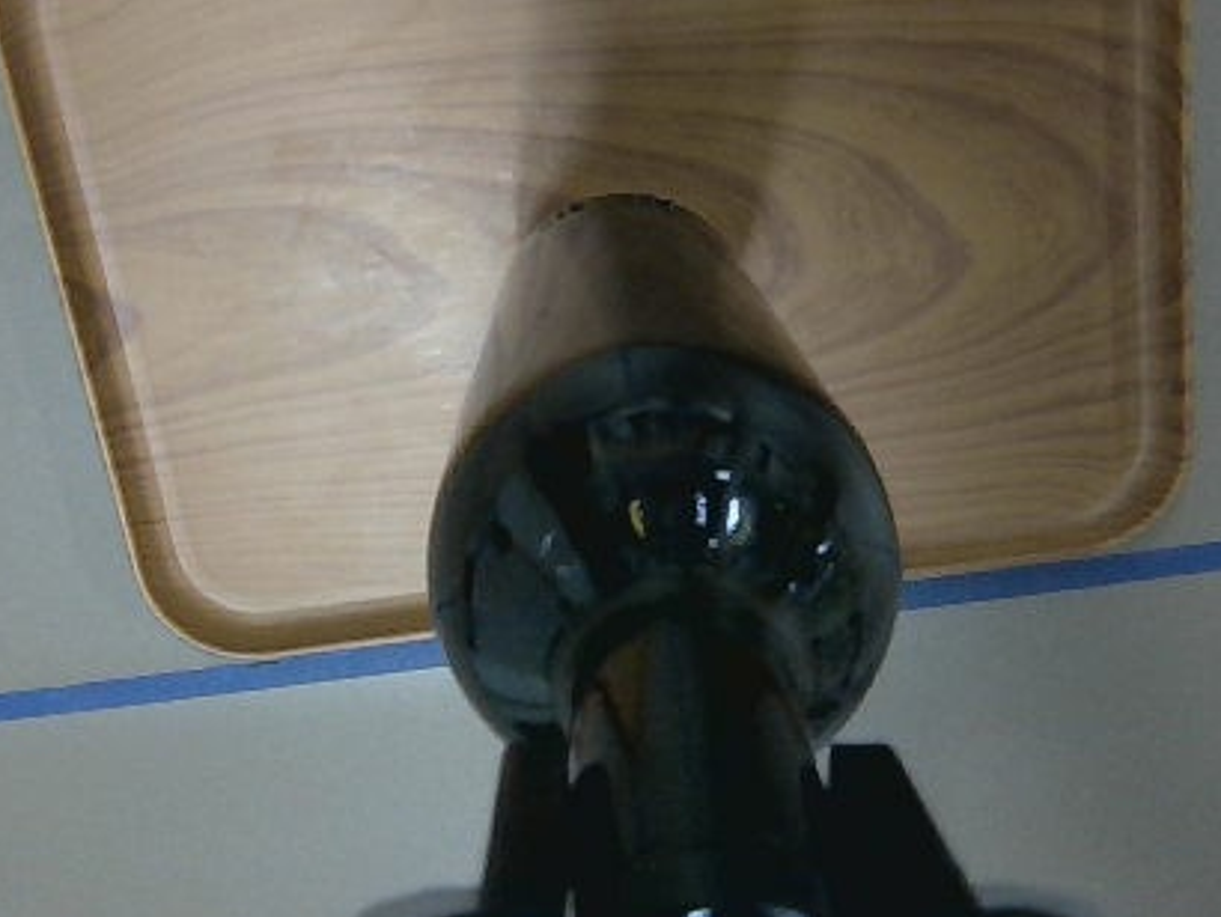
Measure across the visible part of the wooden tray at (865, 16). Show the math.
Real span ≈ 31.2 cm
Edge pixels: (65, 288), (1180, 136)
Apparent span = √((1180 − 65)² + (288 − 136)²) = 1125 px
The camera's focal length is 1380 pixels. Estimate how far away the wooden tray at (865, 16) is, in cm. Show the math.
Depth = focal length × real span ÷ apparent span = 1380 × 31.2 ÷ 1125 = 38.3 cm
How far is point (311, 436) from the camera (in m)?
0.404
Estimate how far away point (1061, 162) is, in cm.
37.9
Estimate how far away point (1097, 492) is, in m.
0.410
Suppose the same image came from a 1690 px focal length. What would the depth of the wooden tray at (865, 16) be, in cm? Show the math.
Depth = focal length × real span ÷ apparent span = 1690 × 31.2 ÷ 1125 = 46.9 cm
